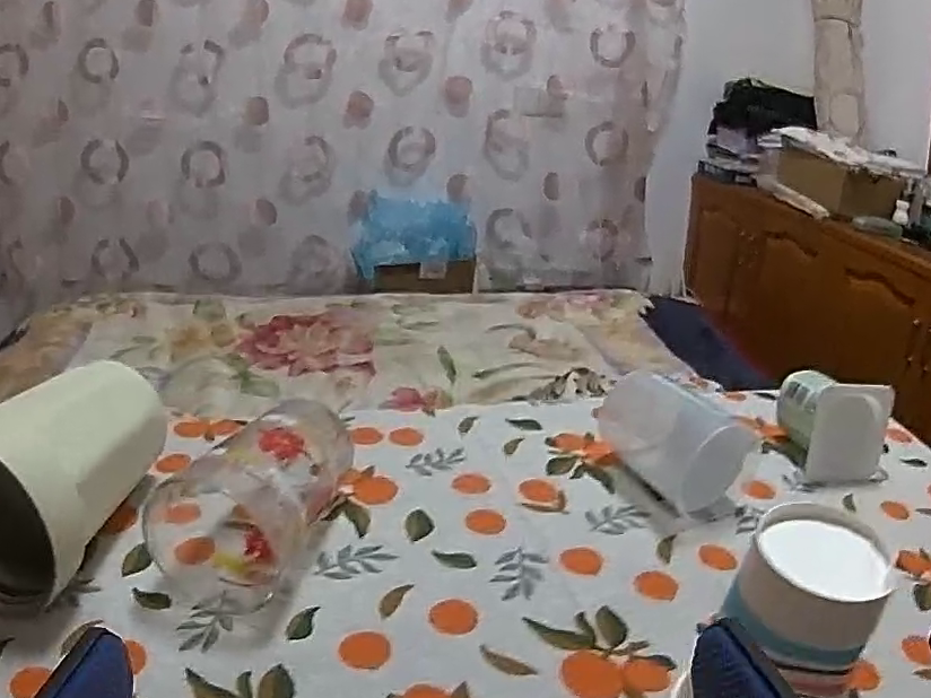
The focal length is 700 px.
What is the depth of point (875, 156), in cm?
153.3
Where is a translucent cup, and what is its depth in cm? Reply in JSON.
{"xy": [222, 540], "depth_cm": 33.0}
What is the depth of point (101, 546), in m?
0.325
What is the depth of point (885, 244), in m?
1.346
